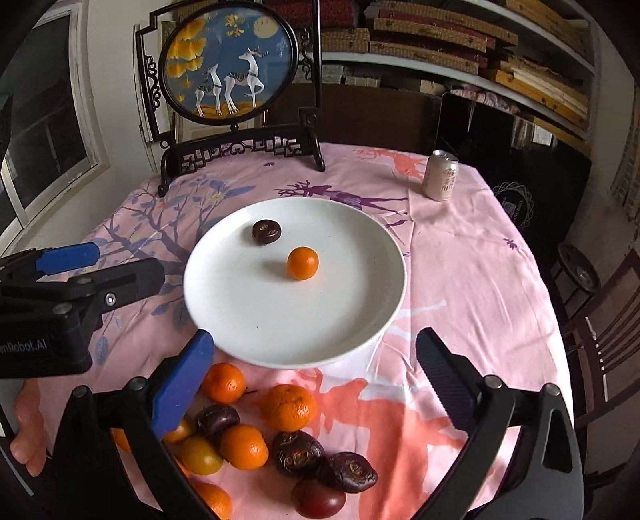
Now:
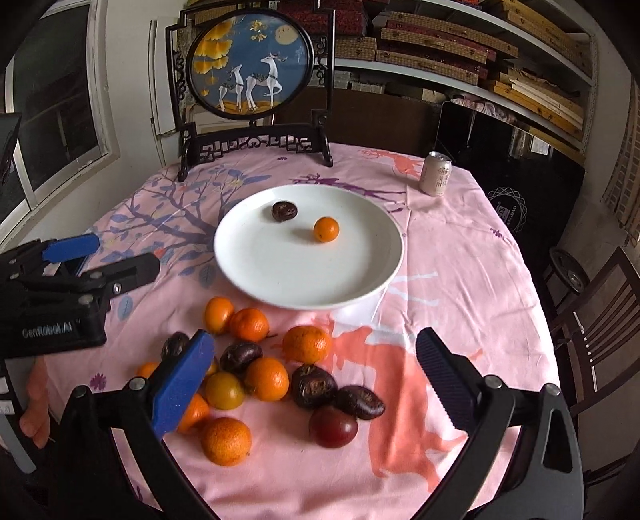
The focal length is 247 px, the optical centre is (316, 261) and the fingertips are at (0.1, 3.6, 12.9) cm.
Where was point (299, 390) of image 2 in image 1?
[280, 461]
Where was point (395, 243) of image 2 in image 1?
[396, 270]
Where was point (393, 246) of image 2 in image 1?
[393, 274]
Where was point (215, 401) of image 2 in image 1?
[191, 466]
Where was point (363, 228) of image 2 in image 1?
[357, 251]
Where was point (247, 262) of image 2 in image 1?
[220, 303]
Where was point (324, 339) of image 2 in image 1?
[306, 407]
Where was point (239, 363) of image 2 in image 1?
[211, 432]
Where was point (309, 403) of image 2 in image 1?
[292, 473]
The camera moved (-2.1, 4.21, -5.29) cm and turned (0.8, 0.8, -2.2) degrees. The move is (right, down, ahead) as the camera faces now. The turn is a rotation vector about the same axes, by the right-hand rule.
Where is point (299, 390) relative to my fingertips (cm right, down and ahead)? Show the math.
In image 1: (280, 461)
Lens distortion: too large to triangulate
Depth by eye ≈ 19.0 cm
Right of the camera ≈ -1.4 cm
Down from the camera ≈ 11.1 cm
From the fingertips = (right, down, depth) − fingertips = (-1.4, 11.1, 19.0) − (0.1, 3.6, 12.9) = (-1.5, 7.5, 6.1) cm
Would closing now pinch that exact spot? no
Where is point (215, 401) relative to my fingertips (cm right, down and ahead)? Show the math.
In image 1: (191, 466)
Lens distortion: too large to triangulate
Depth by eye ≈ 17.3 cm
Right of the camera ≈ -8.7 cm
Down from the camera ≈ 11.9 cm
From the fingertips = (right, down, depth) − fingertips = (-8.7, 11.9, 17.3) − (0.1, 3.6, 12.9) = (-8.8, 8.3, 4.4) cm
Would closing now pinch that exact spot? no
